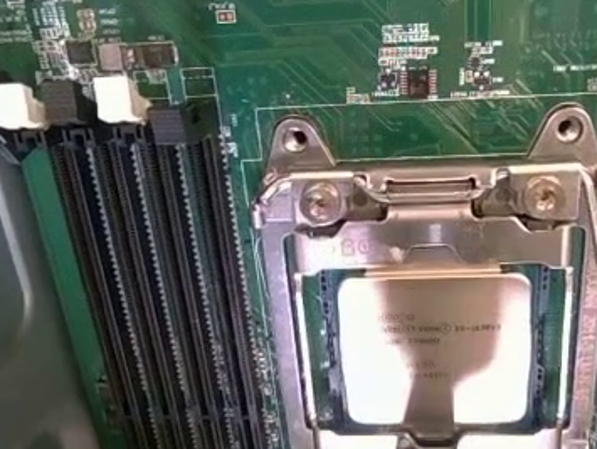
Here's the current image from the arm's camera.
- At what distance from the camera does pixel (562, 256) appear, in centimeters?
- The depth is 13.4cm.
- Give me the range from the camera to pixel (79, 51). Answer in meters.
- Pixel (79, 51) sits about 0.146m away.
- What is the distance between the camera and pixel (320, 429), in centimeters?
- 15.9cm.
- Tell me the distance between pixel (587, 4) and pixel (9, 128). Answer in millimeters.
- It's about 115mm.
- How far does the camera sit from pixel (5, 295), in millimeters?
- About 154mm from the camera.
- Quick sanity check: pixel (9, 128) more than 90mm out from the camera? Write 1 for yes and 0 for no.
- 1
